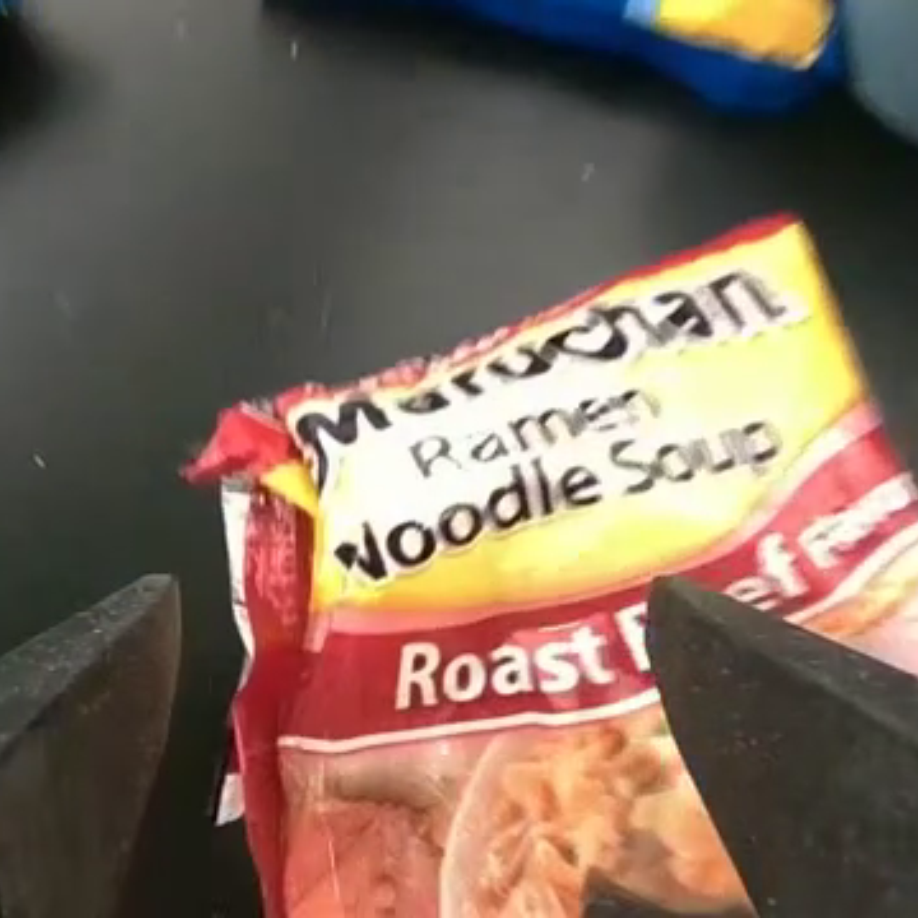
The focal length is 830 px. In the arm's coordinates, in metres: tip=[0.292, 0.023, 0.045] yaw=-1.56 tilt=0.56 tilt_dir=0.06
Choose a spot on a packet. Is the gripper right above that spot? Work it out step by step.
Packet: at (467, 498)
Spot straight below the gripper: (412, 614)
Error right in the image ≈ 0.008 m
Error up in the image ≈ 0.017 m
Image right, in the arm's axes = (cos(yaw), sin(yaw)) = (cos(-1.56), sin(-1.56)) = (0.011, -1.000)
Image up, in the arm's axes = (-sin(yaw), cos(yaw)) = (1.000, 0.011)
Move = error right × image right + error up × image up = 0.008 × (0.011, -1.000) + 0.017 × (1.000, 0.011) = (0.017, -0.008) m
Goal = tip + move = (0.292, 0.023) + (0.017, -0.008) = (0.309, 0.015) m
Length of the move = √(0.017² + (-0.008)²) = 0.019 m
Lined up (within 0.02 m)? 0.019 < 0.02, so yes
